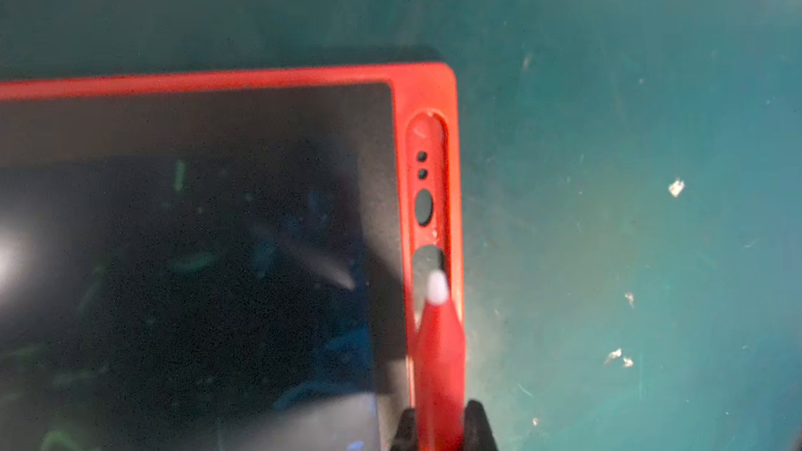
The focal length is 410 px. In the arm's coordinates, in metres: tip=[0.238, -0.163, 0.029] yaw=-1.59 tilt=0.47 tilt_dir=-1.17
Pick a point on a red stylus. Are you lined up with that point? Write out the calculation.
Red stylus: at (441, 352)
Spot straight below the gripper: (417, 376)
Gap right in the image: about -0.003 m
Gap up in the image: about 0.022 m
Image right, in the arm's axes = (cos(yaw), sin(yaw)) = (cos(-1.59), sin(-1.59)) = (-0.019, -1.000)
Image up, in the arm's axes = (-sin(yaw), cos(yaw)) = (1.000, -0.019)
Move = gap right * image right + gap up * image up = -0.003 * (-0.019, -1.000) + 0.022 * (1.000, -0.019) = (0.022, 0.003) m
Goal = tip + move = (0.238, -0.163) + (0.022, 0.003) = (0.260, -0.160) m
Length of the move = sqrt(0.022^2 + 0.003^2) = 0.022 m
Lined up (within 0.02 m)? 0.022 >= 0.02, so no
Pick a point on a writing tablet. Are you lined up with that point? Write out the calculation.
Writing tablet: at (113, 136)
Spot straight below the gripper: (417, 376)
Gap right in the image: about -0.053 m
Gap up in the image: about 0.063 m
Image right, in the arm's axes = (cos(yaw), sin(yaw)) = (cos(-1.59), sin(-1.59)) = (-0.019, -1.000)
Image up, in the arm's axes = (-sin(yaw), cos(yaw)) = (1.000, -0.019)
Move = gap right * image right + gap up * image up = -0.053 * (-0.019, -1.000) + 0.063 * (1.000, -0.019) = (0.064, 0.052) m
Goal = tip + move = (0.238, -0.163) + (0.064, 0.052) = (0.302, -0.111) m
Length of the move = sqrt(0.064^2 + 0.052^2) = 0.082 m
Lined up (within 0.02 m)? 0.082 >= 0.02, so no
